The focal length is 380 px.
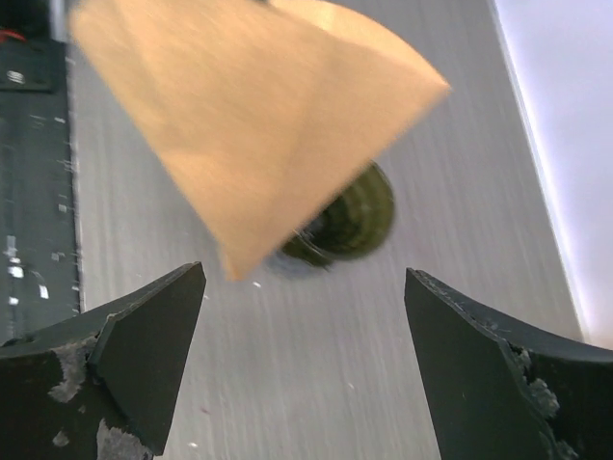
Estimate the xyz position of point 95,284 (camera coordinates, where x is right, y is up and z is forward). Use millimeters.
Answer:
(-229, -59, 410)

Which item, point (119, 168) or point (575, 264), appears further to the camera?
point (575, 264)

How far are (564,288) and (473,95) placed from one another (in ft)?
1.163

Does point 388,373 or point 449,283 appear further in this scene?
point 449,283

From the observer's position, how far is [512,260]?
58.9 centimetres

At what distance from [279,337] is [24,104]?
0.397 meters

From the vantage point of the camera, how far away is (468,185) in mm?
595

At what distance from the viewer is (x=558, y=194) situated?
641mm

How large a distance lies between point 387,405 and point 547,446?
0.457 meters

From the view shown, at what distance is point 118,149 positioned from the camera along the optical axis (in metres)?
0.447

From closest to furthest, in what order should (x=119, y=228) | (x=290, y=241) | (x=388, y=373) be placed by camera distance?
1. (x=290, y=241)
2. (x=119, y=228)
3. (x=388, y=373)

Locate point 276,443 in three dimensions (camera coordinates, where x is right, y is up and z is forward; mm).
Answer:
(-35, -244, 429)

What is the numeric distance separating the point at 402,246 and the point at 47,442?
0.502 meters

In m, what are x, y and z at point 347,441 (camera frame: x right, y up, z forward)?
(0.050, -0.256, 0.453)

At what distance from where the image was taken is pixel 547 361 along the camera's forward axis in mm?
61

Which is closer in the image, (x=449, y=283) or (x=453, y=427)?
(x=453, y=427)

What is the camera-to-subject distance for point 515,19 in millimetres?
690

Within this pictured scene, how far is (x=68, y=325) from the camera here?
0.087 m

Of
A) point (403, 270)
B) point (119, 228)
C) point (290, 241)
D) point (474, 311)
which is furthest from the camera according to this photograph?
point (403, 270)

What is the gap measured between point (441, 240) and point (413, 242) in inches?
1.98

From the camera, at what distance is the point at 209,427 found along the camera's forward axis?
1.353 feet

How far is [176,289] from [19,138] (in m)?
0.419

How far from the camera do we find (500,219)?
23.62 inches
